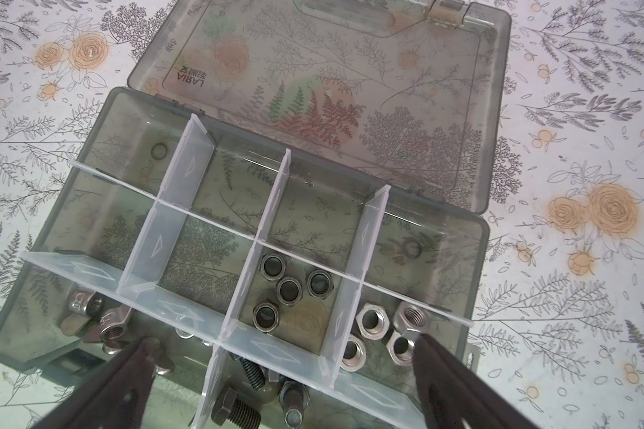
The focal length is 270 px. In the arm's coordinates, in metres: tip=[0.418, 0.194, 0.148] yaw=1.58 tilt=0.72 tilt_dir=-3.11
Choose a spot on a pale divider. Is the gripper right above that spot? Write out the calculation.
Pale divider: at (333, 358)
Spot straight below the gripper: (287, 309)
Gap right in the image ≈ 0.031 m
Gap up in the image ≈ -0.023 m
Image right, in the arm's axes = (cos(yaw), sin(yaw)) = (cos(1.58), sin(1.58)) = (-0.009, 1.000)
Image up, in the arm's axes = (-sin(yaw), cos(yaw)) = (-1.000, -0.009)
Move = gap right × image right + gap up × image up = 0.031 × (-0.009, 1.000) + (-0.023) × (-1.000, -0.009) = (0.023, 0.031) m
Target = tip + move = (0.418, 0.194) + (0.023, 0.031) = (0.441, 0.225) m
Length of the move = √(0.023² + 0.031²) = 0.039 m
Lined up (within 0.02 m)? 0.039 ≥ 0.02, so no
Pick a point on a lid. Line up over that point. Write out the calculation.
Lid: at (357, 68)
Spot straight below the gripper: (287, 309)
Gap right in the image ≈ 0.069 m
Gap up in the image ≈ 0.209 m
Image right, in the arm's axes = (cos(yaw), sin(yaw)) = (cos(1.58), sin(1.58)) = (-0.009, 1.000)
Image up, in the arm's axes = (-sin(yaw), cos(yaw)) = (-1.000, -0.009)
Move = gap right × image right + gap up × image up = 0.069 × (-0.009, 1.000) + 0.209 × (-1.000, -0.009) = (-0.210, 0.067) m
Target = tip + move = (0.418, 0.194) + (-0.210, 0.067) = (0.208, 0.261) m
Length of the move = √((-0.210)² + 0.067²) = 0.220 m
Already lined up (within 0.02 m)? 0.220 ≥ 0.02, so no
